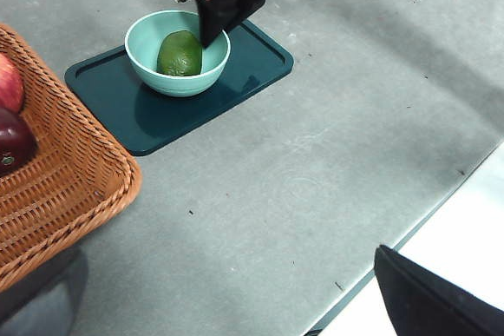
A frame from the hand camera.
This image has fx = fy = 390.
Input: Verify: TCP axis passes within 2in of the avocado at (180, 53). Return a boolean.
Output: false
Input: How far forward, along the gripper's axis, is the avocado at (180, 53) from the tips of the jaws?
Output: around 37.1cm
